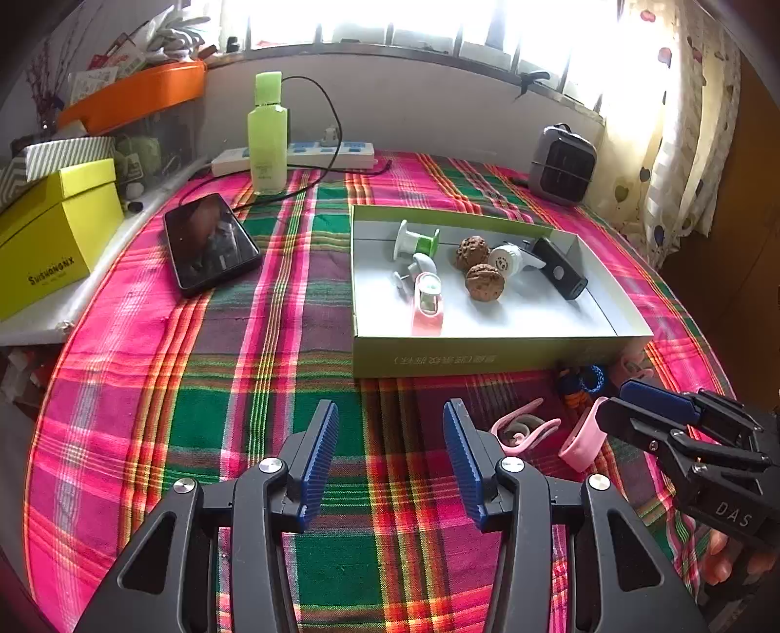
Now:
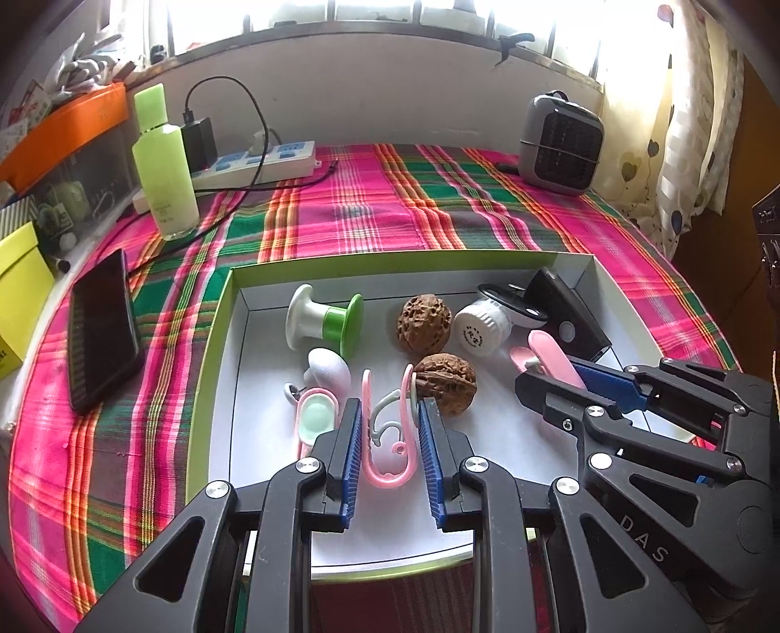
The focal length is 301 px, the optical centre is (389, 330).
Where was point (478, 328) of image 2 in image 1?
[505, 258]
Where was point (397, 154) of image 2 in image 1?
[434, 162]
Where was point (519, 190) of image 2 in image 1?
[528, 198]
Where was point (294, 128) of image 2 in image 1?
[348, 131]
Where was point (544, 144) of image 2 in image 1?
[549, 165]
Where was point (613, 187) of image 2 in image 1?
[607, 207]
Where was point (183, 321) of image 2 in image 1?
[296, 241]
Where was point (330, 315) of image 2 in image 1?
[422, 239]
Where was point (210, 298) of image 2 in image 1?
[318, 229]
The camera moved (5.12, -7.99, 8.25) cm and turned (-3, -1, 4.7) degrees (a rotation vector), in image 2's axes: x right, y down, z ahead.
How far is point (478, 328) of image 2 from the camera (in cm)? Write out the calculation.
In image 1: (505, 258)
Lens distortion: too large to triangulate
Estimated depth: about 14.5 cm
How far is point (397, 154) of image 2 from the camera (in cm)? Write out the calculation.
In image 1: (434, 162)
Lens distortion: too large to triangulate
Estimated depth: about 36.7 cm
